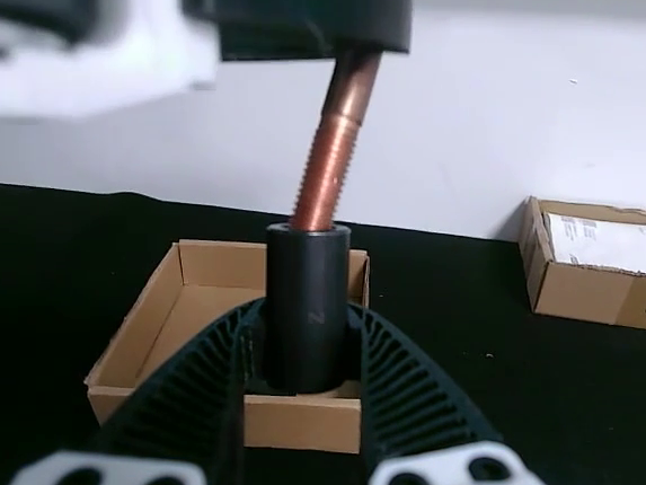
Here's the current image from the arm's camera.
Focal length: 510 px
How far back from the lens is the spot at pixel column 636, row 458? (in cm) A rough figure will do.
30
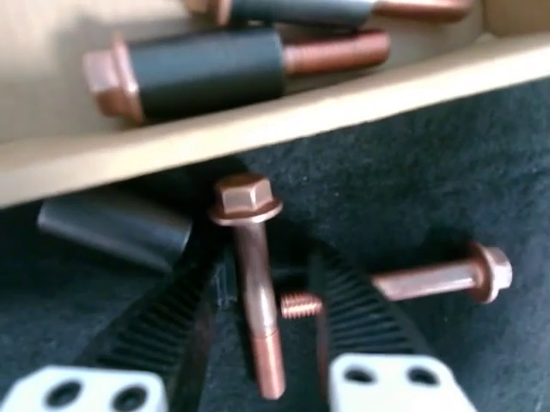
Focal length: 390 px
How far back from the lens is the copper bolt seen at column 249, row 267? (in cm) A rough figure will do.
11
